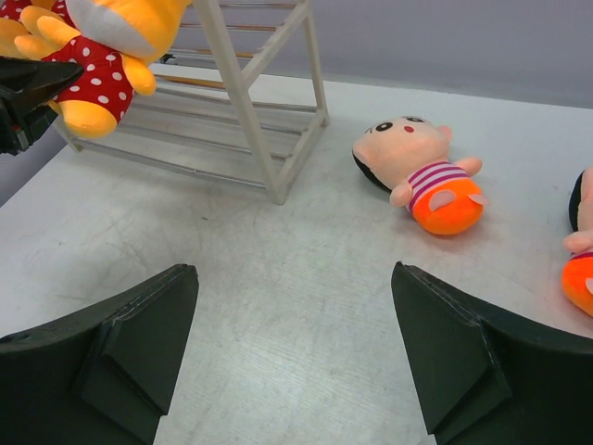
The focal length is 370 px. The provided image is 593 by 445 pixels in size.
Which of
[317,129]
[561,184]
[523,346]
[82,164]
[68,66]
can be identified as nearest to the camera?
[523,346]

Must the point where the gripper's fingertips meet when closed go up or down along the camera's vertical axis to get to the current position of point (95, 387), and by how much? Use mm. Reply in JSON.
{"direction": "down", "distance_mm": 17}

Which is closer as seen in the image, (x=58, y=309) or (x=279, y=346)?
(x=279, y=346)

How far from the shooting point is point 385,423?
13.31 inches

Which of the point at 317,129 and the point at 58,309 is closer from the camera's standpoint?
the point at 58,309

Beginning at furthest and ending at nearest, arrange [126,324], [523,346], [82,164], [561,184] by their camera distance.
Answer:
[82,164] → [561,184] → [126,324] → [523,346]

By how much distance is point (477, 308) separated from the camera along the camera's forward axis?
0.092 m

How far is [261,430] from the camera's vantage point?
354 millimetres

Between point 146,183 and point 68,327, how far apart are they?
562mm

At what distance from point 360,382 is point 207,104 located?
1.844 ft

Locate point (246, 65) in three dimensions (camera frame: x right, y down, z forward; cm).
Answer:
(-5.3, -17.1, 40.0)

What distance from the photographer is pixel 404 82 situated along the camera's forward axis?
2.156ft

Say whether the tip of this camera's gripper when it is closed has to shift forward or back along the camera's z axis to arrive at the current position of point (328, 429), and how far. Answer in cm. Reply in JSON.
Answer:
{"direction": "forward", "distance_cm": 19.4}

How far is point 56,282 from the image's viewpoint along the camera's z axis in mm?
511

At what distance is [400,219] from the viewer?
46.9cm

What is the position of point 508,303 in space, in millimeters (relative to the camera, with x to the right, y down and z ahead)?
(226, 87, 382)

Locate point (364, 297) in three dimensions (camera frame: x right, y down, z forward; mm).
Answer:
(80, 86, 416)

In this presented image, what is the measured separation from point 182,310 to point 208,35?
0.281 meters

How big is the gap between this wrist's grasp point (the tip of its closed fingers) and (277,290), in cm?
29.9

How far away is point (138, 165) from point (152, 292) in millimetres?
585

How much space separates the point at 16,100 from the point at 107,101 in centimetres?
7.0

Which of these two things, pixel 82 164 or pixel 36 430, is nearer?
pixel 36 430

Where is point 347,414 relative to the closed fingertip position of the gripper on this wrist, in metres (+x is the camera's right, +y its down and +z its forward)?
(0.054, 0.167, 0.199)

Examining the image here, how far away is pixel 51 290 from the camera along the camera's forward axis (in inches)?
19.85

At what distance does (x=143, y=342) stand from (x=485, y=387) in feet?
0.282

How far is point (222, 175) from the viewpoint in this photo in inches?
22.02

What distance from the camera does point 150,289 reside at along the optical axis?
0.111m
